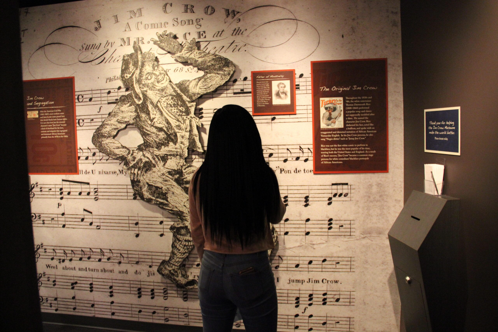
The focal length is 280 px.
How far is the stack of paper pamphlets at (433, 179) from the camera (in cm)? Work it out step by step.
Edges: (434, 163), (434, 195)
True size ≈ 19.2 cm
Apparent size = 195 - 163 = 32 px
Distance from the camera = focal length × true size / apparent size = 280 × 19.2 / 32 = 168.0 cm
